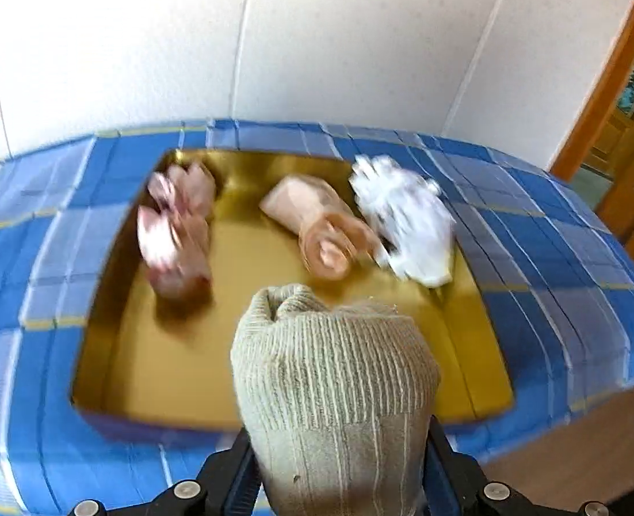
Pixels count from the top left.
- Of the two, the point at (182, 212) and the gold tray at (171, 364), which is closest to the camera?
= gold tray at (171, 364)
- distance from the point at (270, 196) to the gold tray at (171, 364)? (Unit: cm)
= 19.9
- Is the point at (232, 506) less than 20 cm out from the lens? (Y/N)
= Y
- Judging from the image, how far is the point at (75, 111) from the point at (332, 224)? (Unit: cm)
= 46.9
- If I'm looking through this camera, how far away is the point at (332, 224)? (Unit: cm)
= 29.9
